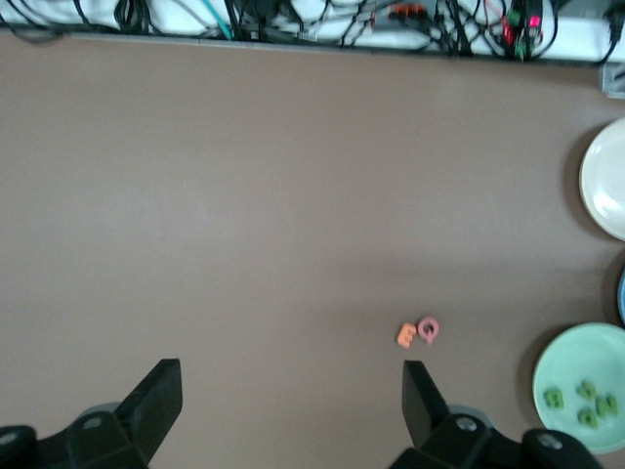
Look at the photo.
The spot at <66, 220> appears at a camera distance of 57.4 cm.
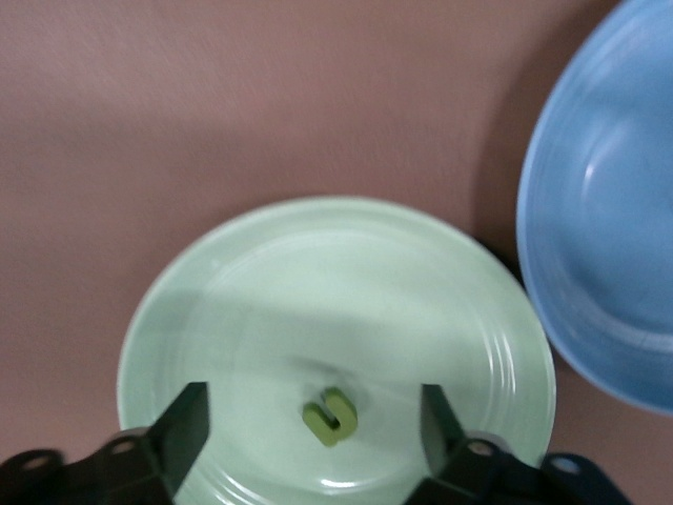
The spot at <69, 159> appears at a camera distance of 18.5 cm.
